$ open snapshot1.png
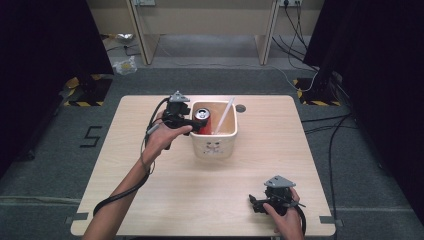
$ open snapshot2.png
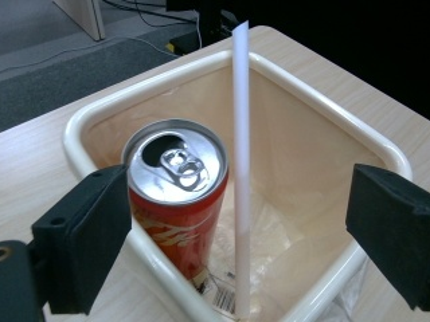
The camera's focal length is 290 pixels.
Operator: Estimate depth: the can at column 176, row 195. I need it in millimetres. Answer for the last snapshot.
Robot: I'd estimate 139 mm.
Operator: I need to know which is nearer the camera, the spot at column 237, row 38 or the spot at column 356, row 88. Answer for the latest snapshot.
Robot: Going with the spot at column 237, row 38.
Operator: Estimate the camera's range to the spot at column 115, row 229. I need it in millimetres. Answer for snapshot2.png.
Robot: It's 85 mm away.
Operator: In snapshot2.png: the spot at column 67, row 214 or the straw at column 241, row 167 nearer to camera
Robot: Looks like the spot at column 67, row 214.
